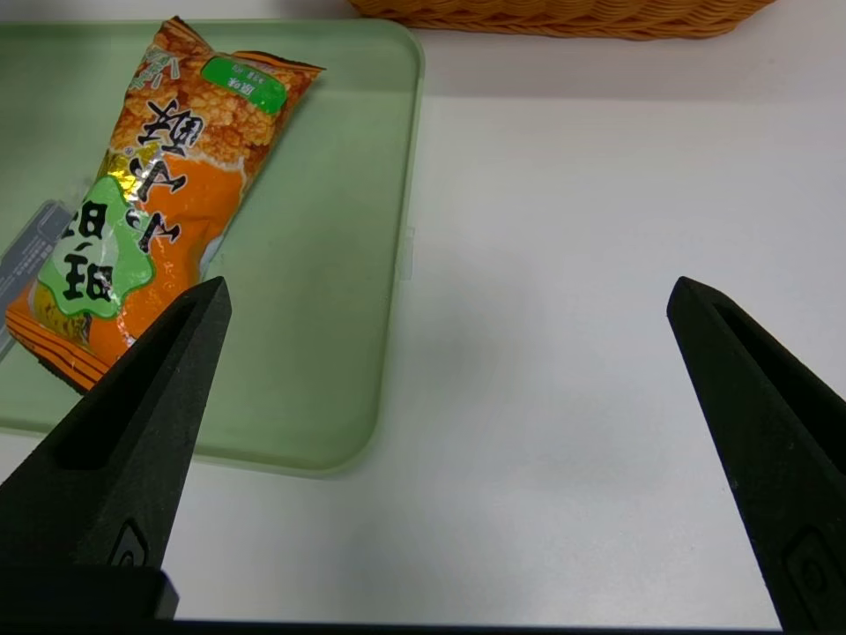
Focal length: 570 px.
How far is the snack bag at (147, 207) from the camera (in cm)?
31.1
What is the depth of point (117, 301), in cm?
28.8
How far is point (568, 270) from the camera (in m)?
0.306
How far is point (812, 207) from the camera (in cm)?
29.5
